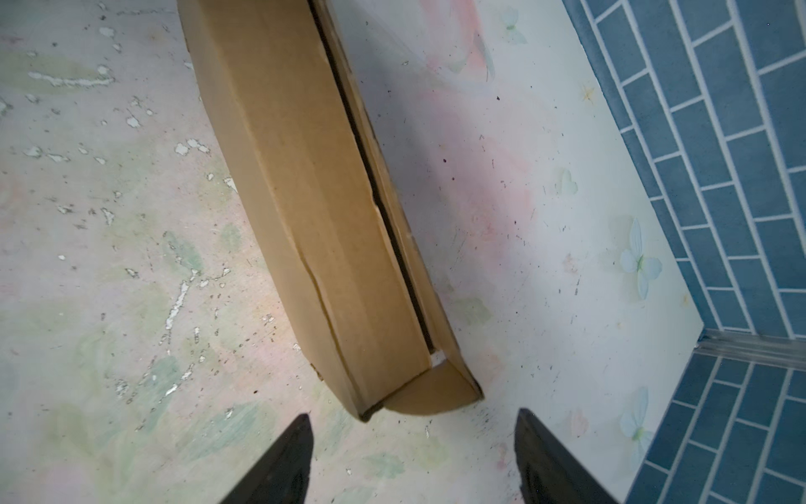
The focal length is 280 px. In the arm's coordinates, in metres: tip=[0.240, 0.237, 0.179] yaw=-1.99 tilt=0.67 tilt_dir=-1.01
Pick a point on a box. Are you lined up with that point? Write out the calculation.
Box: pixel (340, 259)
Spot straight below the gripper: (380, 397)
Offset right in the image: about -0.017 m
Offset up in the image: about 0.054 m
Image right, in the arm's axes = (cos(yaw), sin(yaw)) = (cos(-1.99), sin(-1.99)) = (-0.407, -0.913)
Image up, in the arm's axes = (-sin(yaw), cos(yaw)) = (0.913, -0.407)
Move = offset right * image right + offset up * image up = -0.017 * (-0.407, -0.913) + 0.054 * (0.913, -0.407) = (0.056, -0.006) m
New position = tip + move = (0.240, 0.237) + (0.056, -0.006) = (0.296, 0.231) m
Length of the move = sqrt(0.056^2 + (-0.006)^2) = 0.056 m
Lined up (within 0.02 m)? 0.056 >= 0.02, so no
